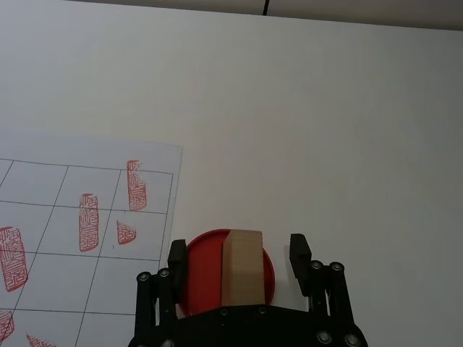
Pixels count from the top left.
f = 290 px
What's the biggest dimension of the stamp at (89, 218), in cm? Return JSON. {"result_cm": 4.3}
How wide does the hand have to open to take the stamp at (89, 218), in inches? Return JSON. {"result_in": 0.5}
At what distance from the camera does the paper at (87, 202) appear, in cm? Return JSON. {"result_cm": 21.0}
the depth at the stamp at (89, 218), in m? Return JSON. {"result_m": 0.205}
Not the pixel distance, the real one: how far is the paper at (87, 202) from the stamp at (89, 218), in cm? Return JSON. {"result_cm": 1.3}
